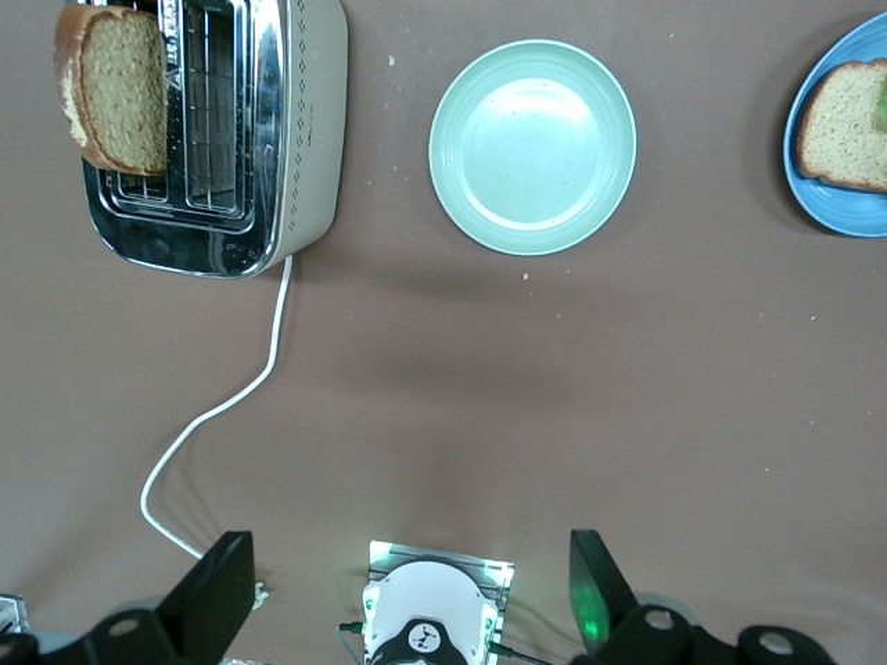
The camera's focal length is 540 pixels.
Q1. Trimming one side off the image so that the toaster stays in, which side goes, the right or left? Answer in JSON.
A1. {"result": "right"}

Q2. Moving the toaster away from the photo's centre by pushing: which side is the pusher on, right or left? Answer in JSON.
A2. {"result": "right"}

